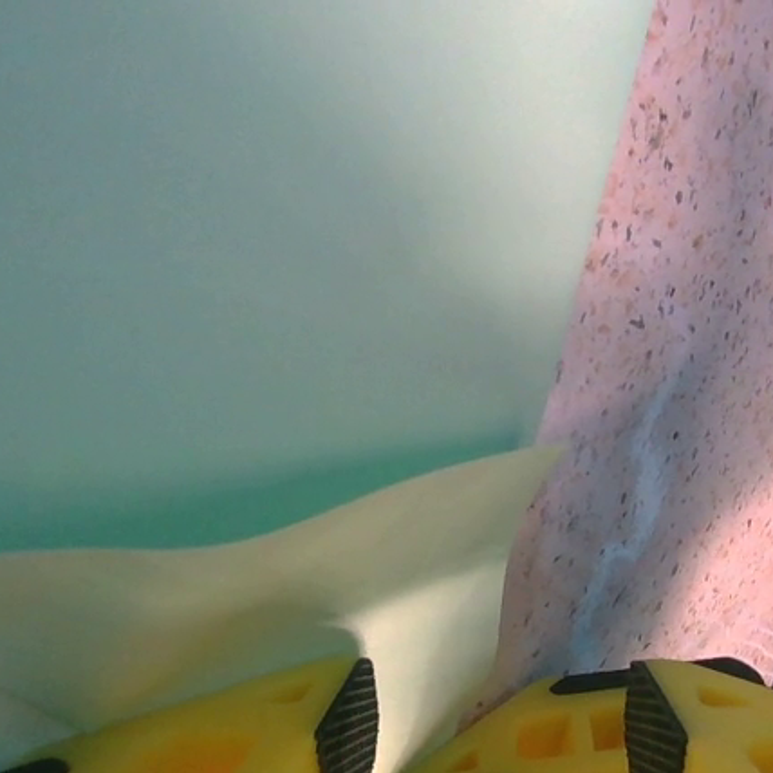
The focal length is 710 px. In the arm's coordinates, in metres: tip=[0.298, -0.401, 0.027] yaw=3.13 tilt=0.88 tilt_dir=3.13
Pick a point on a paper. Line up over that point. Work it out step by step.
Paper: pixel (38, 649)
Where the gripper would land: (412, 633)
Offset right in the image ≈ -0.043 m
Offset up in the image ≈ 0.028 m, after correcting for the viewing angle (in raw pixels, the point is below the landing spot)
Image right, in the arm's axes = (cos(yaw), sin(yaw)) = (cos(3.13), sin(3.13)) = (-1.000, 0.012)
Image up, in the arm's axes = (-sin(yaw), cos(yaw)) = (-0.012, -1.000)
Move = offset right × image right + offset up × image up = -0.043 × (-1.000, 0.012) + 0.028 × (-0.012, -1.000) = (0.043, -0.029) m
Goal = tip + move = (0.298, -0.401) + (0.043, -0.029) = (0.341, -0.430) m
Length of the move = √(0.043² + (-0.029)²) = 0.052 m
Lined up to begin with (within 0.02 m)? 0.052 ≥ 0.02, so no
